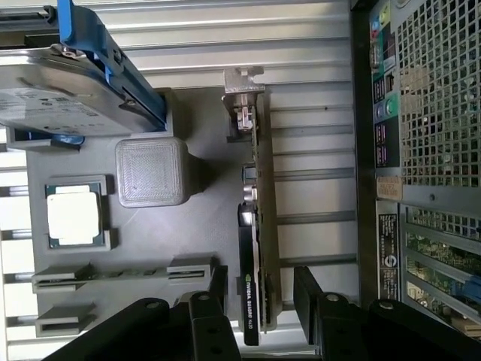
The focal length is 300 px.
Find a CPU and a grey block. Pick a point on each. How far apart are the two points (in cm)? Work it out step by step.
CPU: at (74, 218), depth ≈ 24.5 cm
Grey block: at (151, 171), depth ≈ 12.3 cm
Gap in the image plane ≈ 10.7 cm
Depth gap = 24.5 - 12.3 = 12.2 cm
Straight-line distance = √(gap in the image plane² + depth gap²) = √(10.7² + 12.2²) = 16.2 cm
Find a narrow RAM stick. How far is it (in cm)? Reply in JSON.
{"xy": [121, 273], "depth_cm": 25.9}
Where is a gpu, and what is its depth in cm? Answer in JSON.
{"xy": [252, 189], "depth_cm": 18.9}
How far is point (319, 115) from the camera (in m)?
0.266
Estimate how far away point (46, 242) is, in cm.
24.9
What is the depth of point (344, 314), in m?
0.098
